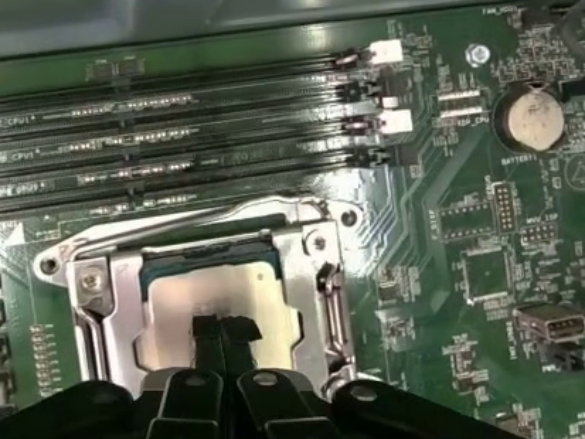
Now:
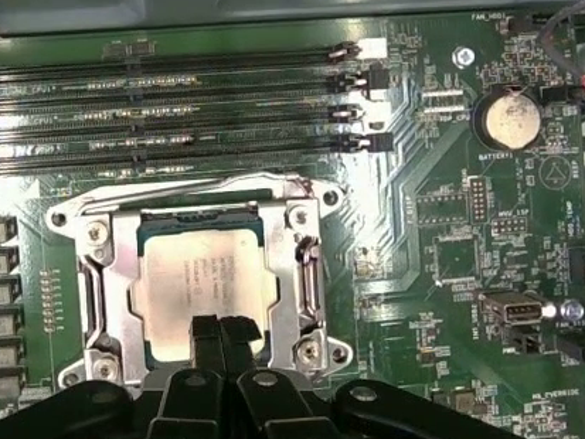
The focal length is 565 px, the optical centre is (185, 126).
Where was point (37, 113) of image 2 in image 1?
[16, 148]
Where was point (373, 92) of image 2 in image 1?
[386, 99]
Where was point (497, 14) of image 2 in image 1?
[509, 7]
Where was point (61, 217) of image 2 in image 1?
[51, 264]
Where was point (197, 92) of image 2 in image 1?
[195, 112]
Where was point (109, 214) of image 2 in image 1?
[106, 256]
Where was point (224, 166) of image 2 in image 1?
[230, 192]
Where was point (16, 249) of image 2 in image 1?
[1, 305]
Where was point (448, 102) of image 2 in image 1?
[465, 105]
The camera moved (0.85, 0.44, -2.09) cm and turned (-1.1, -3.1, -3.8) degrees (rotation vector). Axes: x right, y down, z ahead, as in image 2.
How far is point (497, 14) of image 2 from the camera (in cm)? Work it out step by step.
In image 1: (509, 7)
Lens distortion: small
With the camera's turn undone = (509, 7) rotated by (1.1, 3.1, 3.8) degrees = (560, 15)
Shift in x = 560 − 497 = 63 px
Pixels from centre = 560 − 185 = 375 px
Depth = (focal length × move right − pixels from centre × move ahead) ÷ shift = (565 × 0.85 − 375 × (-2.09)) ÷ 63 = (480.25 − (-783.75)) ÷ 63 = 1264 ÷ 63 = 20.1 cm
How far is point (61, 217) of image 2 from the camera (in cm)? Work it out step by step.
In image 1: (51, 264)
Lens distortion: small
With the camera's turn undone = (51, 264) rotated by (1.1, 3.1, 3.8) degrees = (75, 243)
Shift in y = 243 − 217 = 26 px
Pixels from centre = 243 − 126 = 117 px
Depth = (focal length × move down − pixels from centre × move ahead) ÷ shift = (565 × 0.44 − 117 × (-2.09)) ÷ 26 = (248.6 − (-244.53)) ÷ 26 = 493.13 ÷ 26 = 19.0 cm
